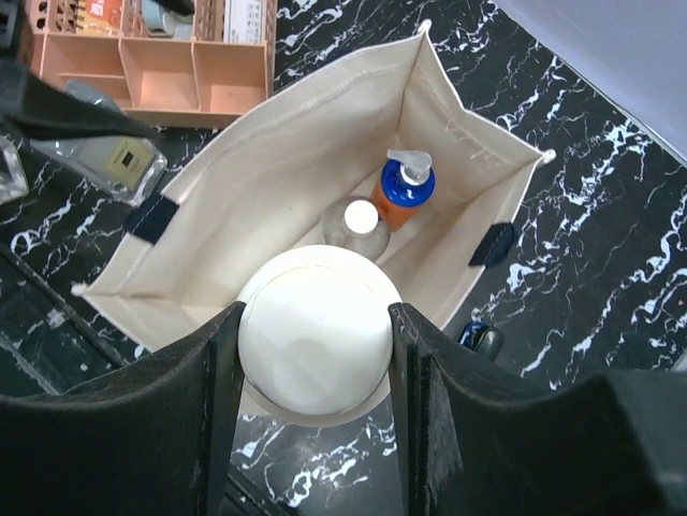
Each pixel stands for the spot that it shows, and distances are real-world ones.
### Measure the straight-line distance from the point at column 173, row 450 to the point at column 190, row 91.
21.3 inches

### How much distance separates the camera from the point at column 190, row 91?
20.8 inches

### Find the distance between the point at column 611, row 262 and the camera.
22.3 inches

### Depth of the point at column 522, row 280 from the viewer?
21.9 inches

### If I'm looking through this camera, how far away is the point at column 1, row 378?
19.3 inches

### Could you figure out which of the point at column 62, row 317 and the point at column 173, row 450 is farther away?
the point at column 62, row 317

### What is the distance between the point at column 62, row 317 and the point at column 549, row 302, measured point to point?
24.2 inches

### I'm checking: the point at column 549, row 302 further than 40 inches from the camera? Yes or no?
no

